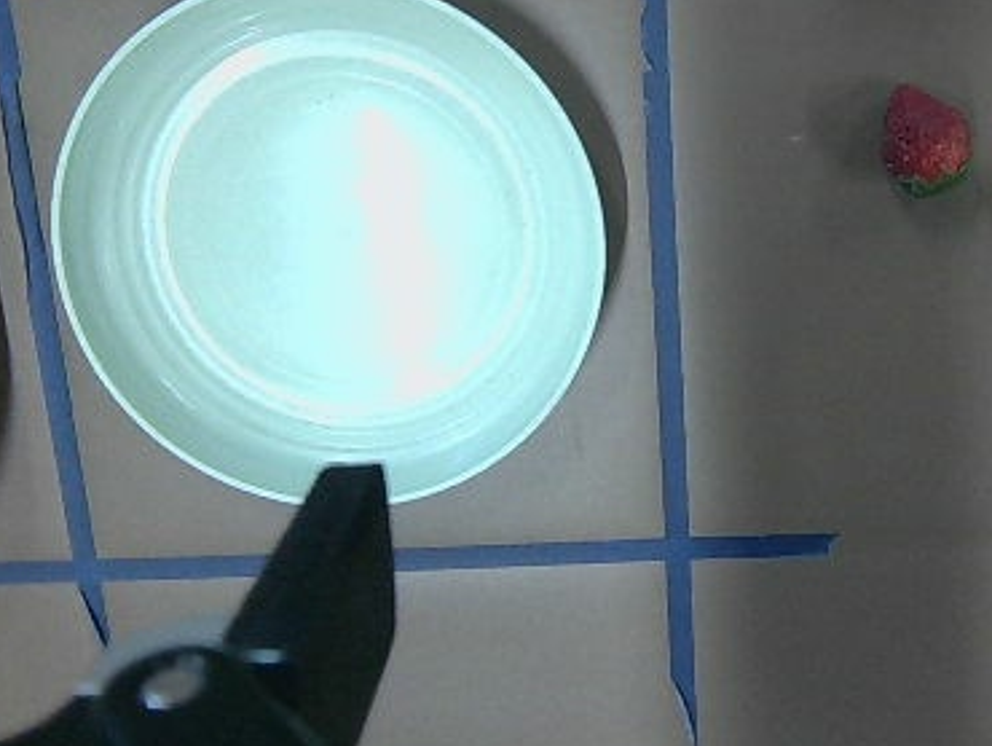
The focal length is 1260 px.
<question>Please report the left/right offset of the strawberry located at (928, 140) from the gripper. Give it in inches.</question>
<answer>Right: 3 inches</answer>
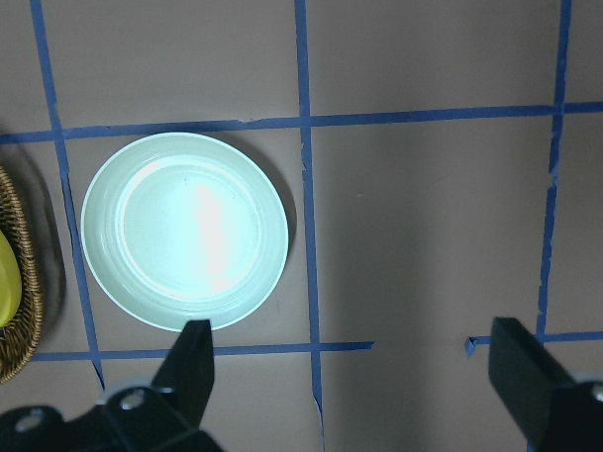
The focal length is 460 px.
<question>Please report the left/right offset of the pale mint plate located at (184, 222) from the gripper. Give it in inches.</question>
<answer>Left: 6 inches</answer>
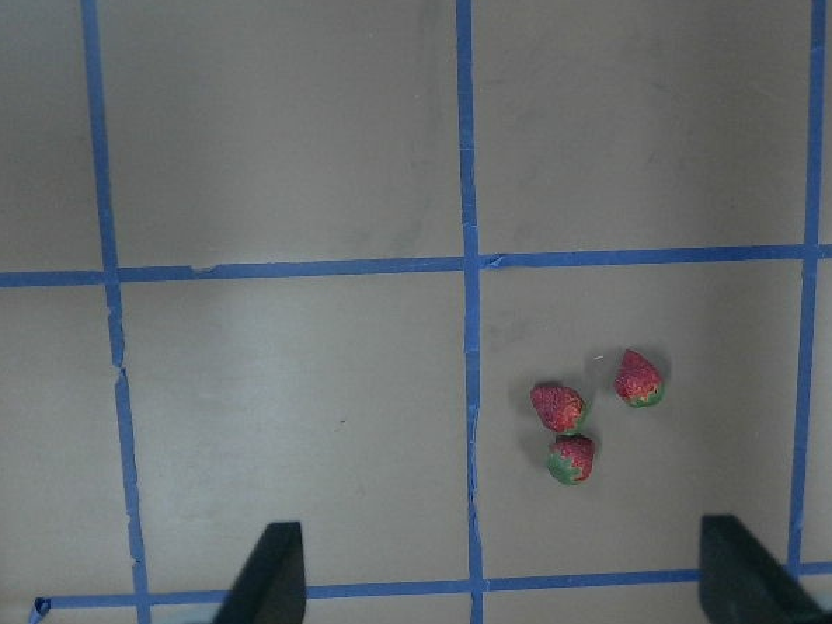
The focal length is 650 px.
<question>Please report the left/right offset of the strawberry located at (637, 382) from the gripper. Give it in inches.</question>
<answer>Right: 4 inches</answer>
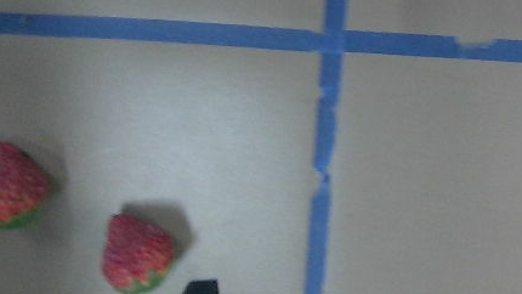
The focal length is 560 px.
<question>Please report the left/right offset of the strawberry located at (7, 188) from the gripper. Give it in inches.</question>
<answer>Left: 6 inches</answer>
